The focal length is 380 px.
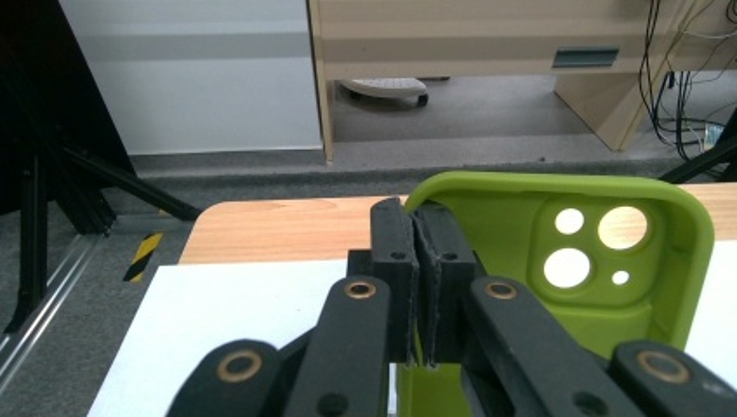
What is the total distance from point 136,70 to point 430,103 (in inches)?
48.78

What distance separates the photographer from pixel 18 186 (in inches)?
45.71

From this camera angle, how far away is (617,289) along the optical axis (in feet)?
0.413

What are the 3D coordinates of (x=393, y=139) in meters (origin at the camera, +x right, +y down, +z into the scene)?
(0.103, -0.293, 1.622)

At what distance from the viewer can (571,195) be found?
0.113 meters

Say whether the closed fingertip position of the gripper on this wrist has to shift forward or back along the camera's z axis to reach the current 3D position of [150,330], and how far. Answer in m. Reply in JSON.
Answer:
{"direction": "forward", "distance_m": 0.131}

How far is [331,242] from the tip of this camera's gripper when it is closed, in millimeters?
222

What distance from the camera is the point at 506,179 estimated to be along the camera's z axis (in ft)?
0.330

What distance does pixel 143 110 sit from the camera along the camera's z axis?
1291mm

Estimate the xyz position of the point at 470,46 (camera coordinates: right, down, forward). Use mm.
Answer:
(332, -536, 1242)

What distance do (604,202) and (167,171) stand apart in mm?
1616

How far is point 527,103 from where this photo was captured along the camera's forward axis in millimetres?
1846

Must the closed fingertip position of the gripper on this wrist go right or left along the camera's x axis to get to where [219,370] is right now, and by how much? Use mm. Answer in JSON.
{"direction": "left", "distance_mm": 32}

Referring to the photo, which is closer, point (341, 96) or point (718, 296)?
point (718, 296)

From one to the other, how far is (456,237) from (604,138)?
182.3 cm

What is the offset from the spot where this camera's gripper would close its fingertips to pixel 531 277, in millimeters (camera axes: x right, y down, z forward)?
(45, 16, 14)

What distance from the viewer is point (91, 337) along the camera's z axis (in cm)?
97.2

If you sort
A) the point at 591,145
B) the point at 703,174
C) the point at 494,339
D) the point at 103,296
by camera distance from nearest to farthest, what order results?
the point at 494,339
the point at 103,296
the point at 703,174
the point at 591,145

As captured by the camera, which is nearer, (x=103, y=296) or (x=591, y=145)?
(x=103, y=296)

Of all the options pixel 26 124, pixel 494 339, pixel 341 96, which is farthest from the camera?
pixel 341 96

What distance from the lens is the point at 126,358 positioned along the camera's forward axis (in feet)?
0.756

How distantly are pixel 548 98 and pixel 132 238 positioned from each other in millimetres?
1911

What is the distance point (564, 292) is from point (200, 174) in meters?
1.522

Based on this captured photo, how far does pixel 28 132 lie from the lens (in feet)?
3.156

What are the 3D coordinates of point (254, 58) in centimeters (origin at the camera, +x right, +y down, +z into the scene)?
(-36.4, -47.5, 119.0)

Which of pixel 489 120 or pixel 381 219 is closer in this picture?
pixel 381 219

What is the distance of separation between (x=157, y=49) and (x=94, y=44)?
0.180 m
